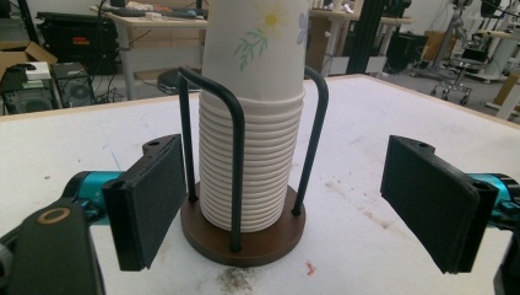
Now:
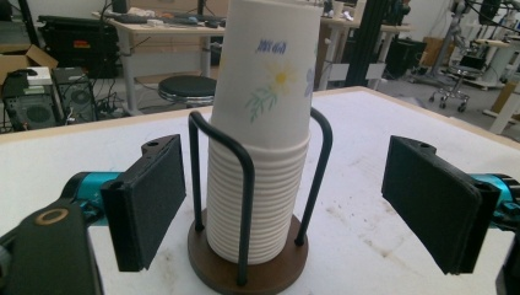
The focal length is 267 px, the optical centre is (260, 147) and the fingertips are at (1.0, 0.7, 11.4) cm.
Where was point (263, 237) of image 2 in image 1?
[256, 202]
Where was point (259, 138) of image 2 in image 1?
[250, 88]
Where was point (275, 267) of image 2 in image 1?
[271, 235]
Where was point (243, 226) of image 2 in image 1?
[234, 186]
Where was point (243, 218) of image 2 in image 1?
[234, 176]
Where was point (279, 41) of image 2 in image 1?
out of view
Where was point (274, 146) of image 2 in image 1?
[266, 98]
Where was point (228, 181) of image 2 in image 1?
[219, 139]
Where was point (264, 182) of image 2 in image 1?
[256, 138]
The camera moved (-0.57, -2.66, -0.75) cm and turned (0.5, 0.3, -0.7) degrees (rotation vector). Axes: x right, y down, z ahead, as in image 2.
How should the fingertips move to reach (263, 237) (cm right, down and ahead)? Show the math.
Match in image 1: (256, 202)
Lens distortion: small
Corrected for the turn = (256, 202) rotated by (-0.5, -0.3, 0.7) degrees = (254, 204)
Shift in y = 204 - 237 = -33 px
Pixels from centre = 204 - 147 = 57 px
Depth = (focal length × move down - pixels from centre × move ahead) / shift = (267 × (-2.66) - 57 × (-0.75)) / (-33) = (-710.22 - (-42.75)) / (-33) = -667.47 / (-33) = 20.2 cm
Right of the camera = (x - centre x) × depth / focal length = (263 - 260) × 20.2 / 267 = 0.2 cm
Down from the camera = (y - centre y) × depth / focal length = (237 - 147) × 20.2 / 267 = 6.8 cm
Offset = (right, down, depth) - fingertips = (0.2, 6.8, 20.2) - (1.0, 0.7, 11.4) = (-0.8, 6.1, 8.8) cm
Would closing now pinch that exact spot? no
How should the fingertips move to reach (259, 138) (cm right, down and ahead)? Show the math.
Match in image 1: (250, 88)
Lens distortion: small
Corrected for the turn = (250, 88) rotated by (-0.5, -0.3, 0.7) degrees = (249, 90)
Shift in y = 90 - 138 = -48 px
Pixels from centre = 90 - 147 = -57 px
Depth = (focal length × move down - pixels from centre × move ahead) / shift = (267 × (-2.66) - (-57) × (-0.75)) / (-48) = (-710.22 - 42.75) / (-48) = -752.97 / (-48) = 15.7 cm
Right of the camera = (x - centre x) × depth / focal length = (259 - 260) × 15.7 / 267 = -0.1 cm
Down from the camera = (y - centre y) × depth / focal length = (138 - 147) × 15.7 / 267 = -0.5 cm
Offset = (right, down, depth) - fingertips = (-0.1, -0.5, 15.7) - (1.0, 0.7, 11.4) = (-1.1, -1.2, 4.3) cm
Would closing now pinch that exact spot? no
